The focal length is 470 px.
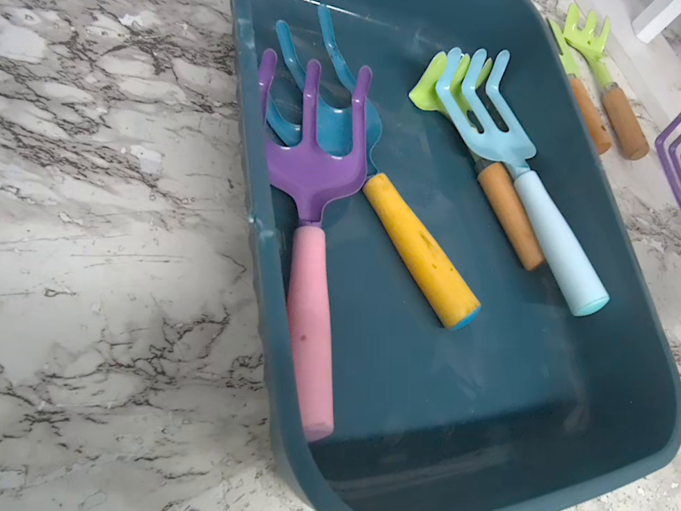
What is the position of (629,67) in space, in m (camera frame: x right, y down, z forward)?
(0.364, -0.220, 0.553)

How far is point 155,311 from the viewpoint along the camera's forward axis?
232mm

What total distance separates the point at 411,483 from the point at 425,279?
10.6cm

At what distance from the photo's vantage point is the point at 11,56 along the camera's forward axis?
10.14 inches

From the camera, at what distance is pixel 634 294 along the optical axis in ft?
0.918

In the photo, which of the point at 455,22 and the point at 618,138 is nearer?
the point at 455,22

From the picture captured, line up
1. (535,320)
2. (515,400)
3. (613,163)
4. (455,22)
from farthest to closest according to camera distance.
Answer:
(613,163) → (455,22) → (535,320) → (515,400)

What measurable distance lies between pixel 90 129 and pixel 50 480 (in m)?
0.156

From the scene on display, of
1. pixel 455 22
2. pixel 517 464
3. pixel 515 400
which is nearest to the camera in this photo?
pixel 517 464

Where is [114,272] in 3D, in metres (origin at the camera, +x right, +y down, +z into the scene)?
(-0.103, 0.008, 0.232)

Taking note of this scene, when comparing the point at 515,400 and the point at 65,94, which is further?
the point at 515,400

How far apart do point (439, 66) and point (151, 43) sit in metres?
0.195

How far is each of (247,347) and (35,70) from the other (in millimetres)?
169

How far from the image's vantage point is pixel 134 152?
0.262 metres

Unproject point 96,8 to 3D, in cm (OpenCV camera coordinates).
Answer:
(-13.6, -13.1, 29.0)

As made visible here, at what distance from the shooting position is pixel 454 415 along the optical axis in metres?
0.267

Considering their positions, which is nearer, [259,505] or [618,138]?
[259,505]

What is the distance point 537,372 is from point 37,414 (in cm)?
27.5

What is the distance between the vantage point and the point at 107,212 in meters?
0.243

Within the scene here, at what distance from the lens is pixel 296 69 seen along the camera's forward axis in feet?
1.043

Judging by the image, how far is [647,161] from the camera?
0.502m

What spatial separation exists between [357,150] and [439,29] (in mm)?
160

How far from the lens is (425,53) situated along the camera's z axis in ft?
1.283
